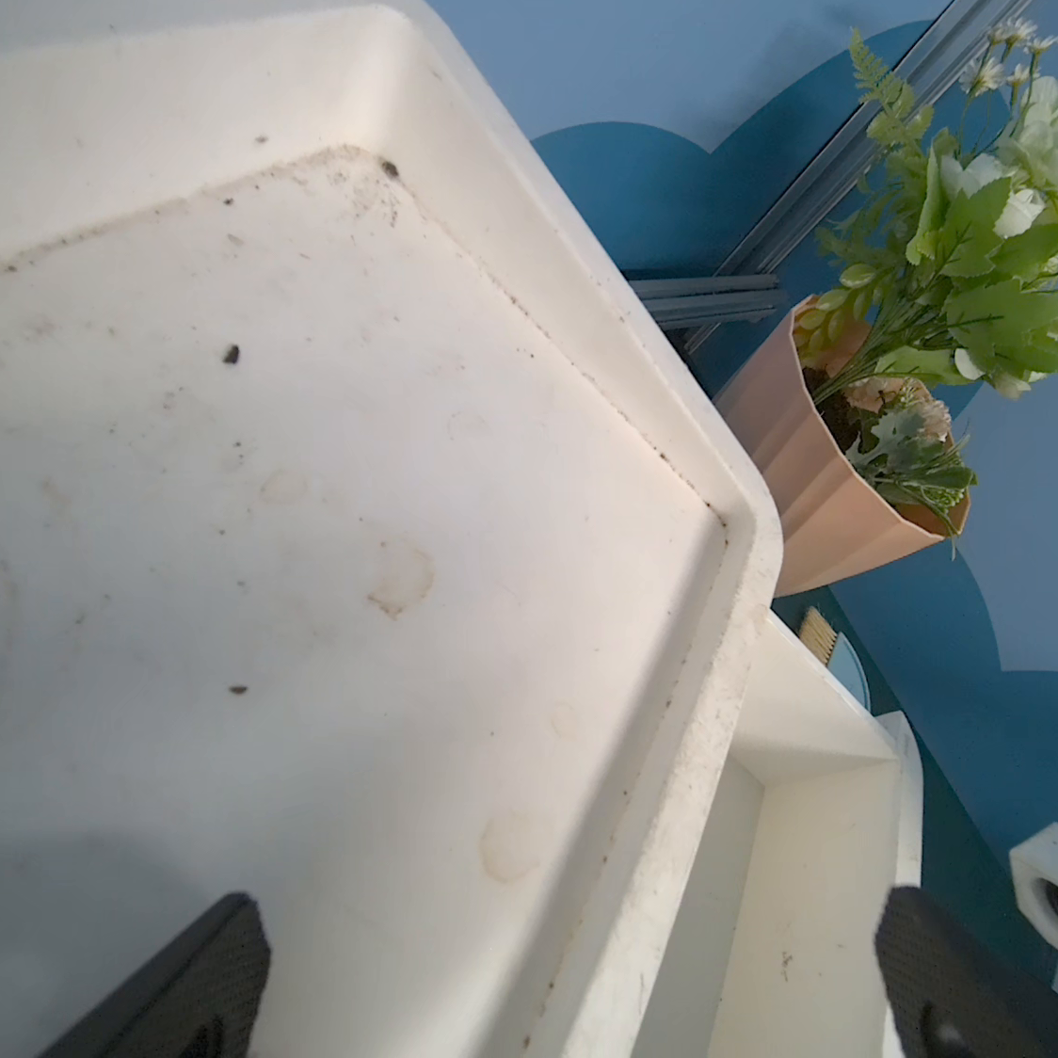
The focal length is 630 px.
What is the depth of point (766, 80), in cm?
44.2
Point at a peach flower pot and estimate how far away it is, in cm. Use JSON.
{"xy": [851, 534], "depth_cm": 43.3}
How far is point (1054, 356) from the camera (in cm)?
38.1
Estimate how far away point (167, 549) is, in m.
0.117
